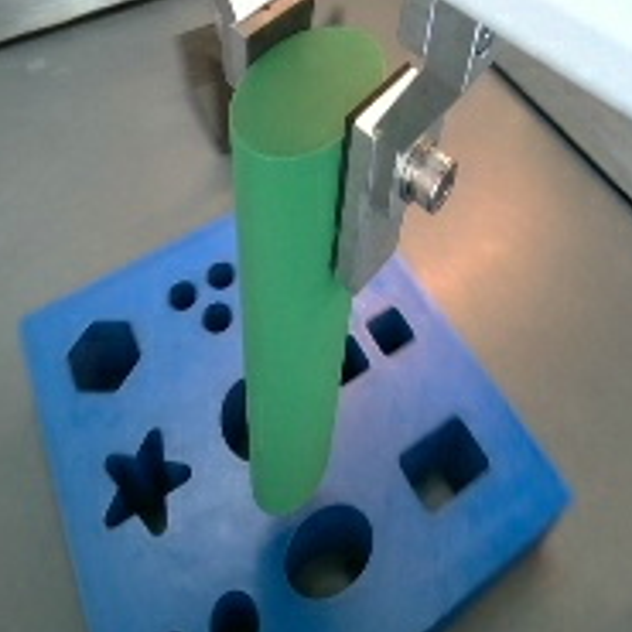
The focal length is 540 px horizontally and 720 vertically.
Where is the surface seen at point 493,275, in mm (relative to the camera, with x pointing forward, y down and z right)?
(423, -24, 137)

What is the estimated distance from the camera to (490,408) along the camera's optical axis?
0.304m

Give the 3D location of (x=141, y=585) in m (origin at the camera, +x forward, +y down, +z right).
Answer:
(0.247, 0.096, -0.082)

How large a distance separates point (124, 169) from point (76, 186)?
0.139 ft

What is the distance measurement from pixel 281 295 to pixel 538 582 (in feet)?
0.794

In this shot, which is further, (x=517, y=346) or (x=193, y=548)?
(x=517, y=346)

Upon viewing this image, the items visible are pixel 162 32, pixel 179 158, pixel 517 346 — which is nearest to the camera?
pixel 517 346

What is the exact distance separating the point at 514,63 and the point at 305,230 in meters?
0.499

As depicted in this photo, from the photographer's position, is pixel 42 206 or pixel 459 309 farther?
pixel 42 206

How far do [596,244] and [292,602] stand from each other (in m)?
0.339

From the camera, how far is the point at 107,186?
455mm

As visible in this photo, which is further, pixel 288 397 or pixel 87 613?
pixel 87 613

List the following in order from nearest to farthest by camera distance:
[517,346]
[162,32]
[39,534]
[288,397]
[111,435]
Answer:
[288,397], [111,435], [39,534], [517,346], [162,32]

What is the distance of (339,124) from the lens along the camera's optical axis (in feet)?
0.401

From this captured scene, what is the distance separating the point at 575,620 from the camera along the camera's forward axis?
0.986ft

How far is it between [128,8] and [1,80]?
15.5cm

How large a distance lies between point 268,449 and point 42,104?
44.0 centimetres

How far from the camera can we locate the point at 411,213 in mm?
453

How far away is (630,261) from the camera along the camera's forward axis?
436 millimetres

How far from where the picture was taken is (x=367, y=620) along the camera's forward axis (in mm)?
246

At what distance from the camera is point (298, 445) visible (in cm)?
20.0

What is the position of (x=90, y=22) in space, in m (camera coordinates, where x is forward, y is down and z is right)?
(0.585, -0.249, -0.254)

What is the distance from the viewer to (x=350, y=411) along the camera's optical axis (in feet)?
0.980
